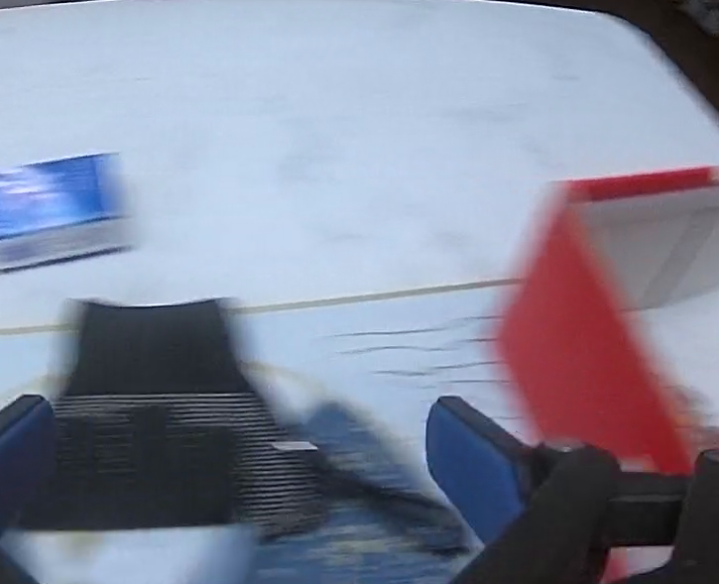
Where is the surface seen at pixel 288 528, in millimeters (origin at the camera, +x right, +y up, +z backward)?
(-28, -99, -296)

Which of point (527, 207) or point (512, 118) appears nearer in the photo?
point (527, 207)

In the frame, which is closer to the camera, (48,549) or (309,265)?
(48,549)

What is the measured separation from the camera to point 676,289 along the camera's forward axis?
15.24 inches

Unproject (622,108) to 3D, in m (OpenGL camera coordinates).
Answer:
(0.200, 0.132, -0.518)

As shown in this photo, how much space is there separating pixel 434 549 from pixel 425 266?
156 millimetres

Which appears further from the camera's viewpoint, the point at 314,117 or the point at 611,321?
the point at 314,117

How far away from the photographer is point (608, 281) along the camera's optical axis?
267 mm

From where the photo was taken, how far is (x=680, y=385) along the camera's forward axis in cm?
36.5

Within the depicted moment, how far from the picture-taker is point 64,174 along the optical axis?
364 mm

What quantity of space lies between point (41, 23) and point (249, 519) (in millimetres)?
404

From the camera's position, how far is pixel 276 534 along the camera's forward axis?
0.29 m

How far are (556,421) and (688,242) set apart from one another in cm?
11.7

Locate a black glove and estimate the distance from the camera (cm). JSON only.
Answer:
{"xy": [154, 404], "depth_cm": 31.9}

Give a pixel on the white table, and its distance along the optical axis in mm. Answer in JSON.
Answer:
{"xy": [262, 95], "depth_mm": 468}

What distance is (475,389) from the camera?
354 mm

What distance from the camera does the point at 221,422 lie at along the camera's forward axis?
0.32 m

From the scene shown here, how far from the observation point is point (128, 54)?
0.48 meters

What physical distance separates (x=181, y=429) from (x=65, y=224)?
0.395ft
